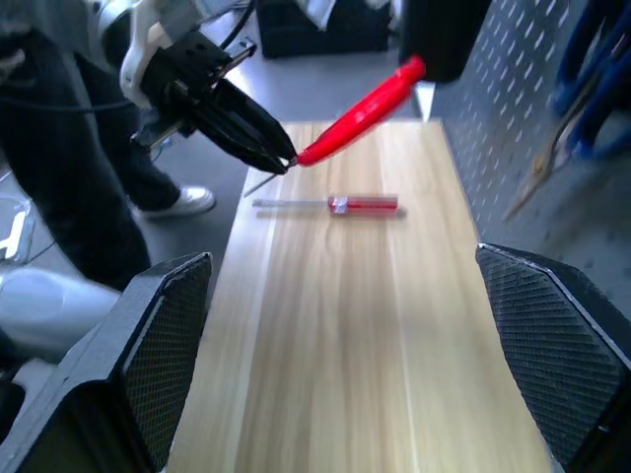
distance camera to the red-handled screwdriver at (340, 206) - 18.9 in
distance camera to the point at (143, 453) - 2.5 in
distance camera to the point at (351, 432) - 12.0 in
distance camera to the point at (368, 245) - 17.4 in
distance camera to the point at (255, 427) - 12.4 in
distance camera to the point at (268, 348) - 14.2 in
